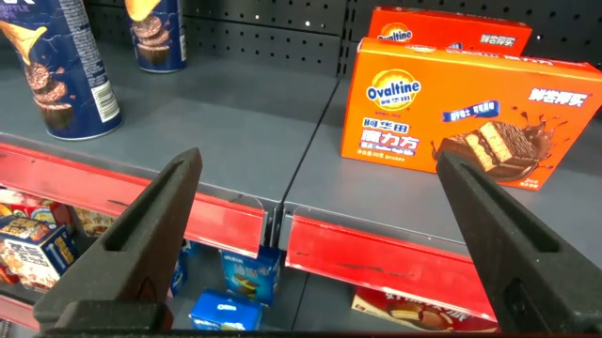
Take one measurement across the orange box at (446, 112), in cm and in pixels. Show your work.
Real size ≈ 17.6 cm
Edges: (348, 101), (582, 129)
Size in pixels = √((582 − 348)² + (129 − 101)²) = 236 px
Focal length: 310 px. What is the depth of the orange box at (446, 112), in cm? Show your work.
Depth = focal length × real size / size in pixels = 310 × 17.6 / 236 = 23.1 cm
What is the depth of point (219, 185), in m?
0.25
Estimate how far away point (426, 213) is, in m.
0.24
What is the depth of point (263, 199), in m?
0.24
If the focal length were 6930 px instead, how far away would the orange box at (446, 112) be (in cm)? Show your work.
Depth = focal length × real size / size in pixels = 6930 × 17.6 / 236 = 516.8 cm
